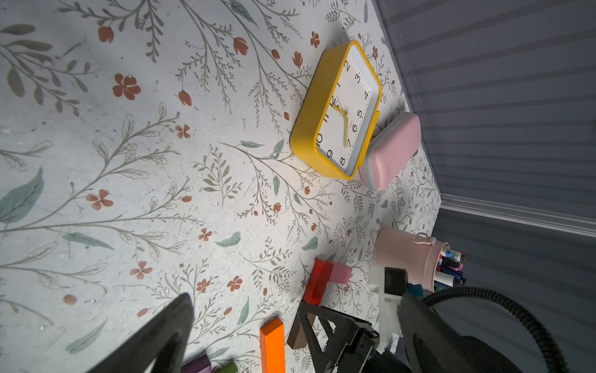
Relative to the end effector, the orange block near column 272, row 332 falls on the left.
The horizontal offset in the image from the tool tip to the pink block near column 342, row 271 is 75mm right.
The camera sees the orange block near column 272, row 332 at a depth of 261mm.
The distance from the fingertips to the small rectangular building block near column 323, row 267 is 231mm.
The pink block near column 342, row 271 lies ahead of the gripper tips, along the gripper axis, by 189mm.
